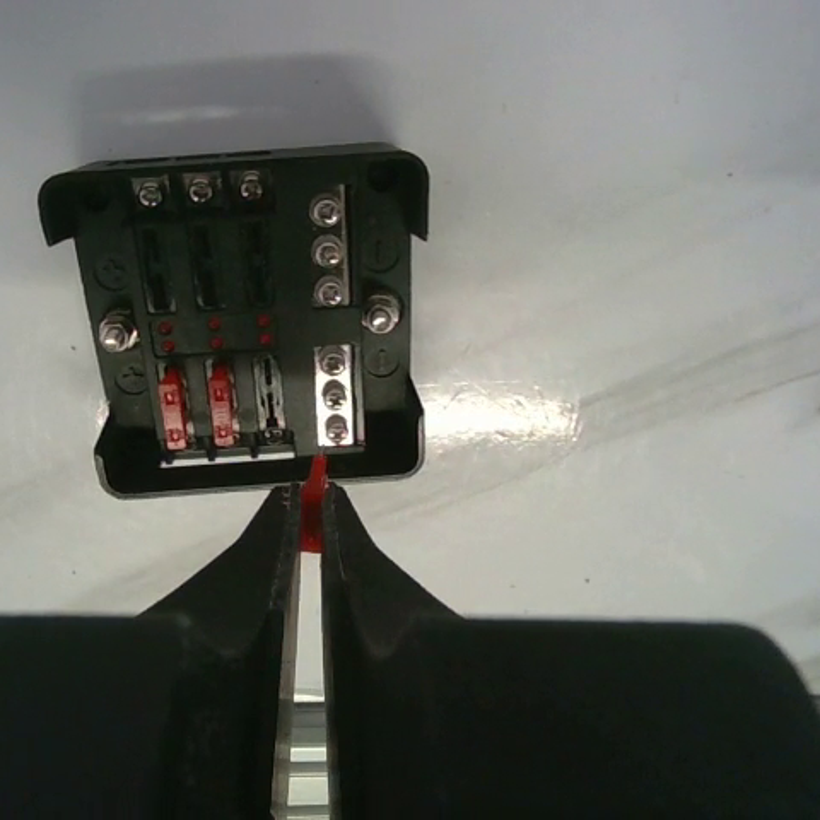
The real width of the fuse box is roughly 9 centimeters.
The Euclidean distance from the red fuse at pixel <221, 392> to the fuse box at pixel <248, 291> measures 3 centimeters.
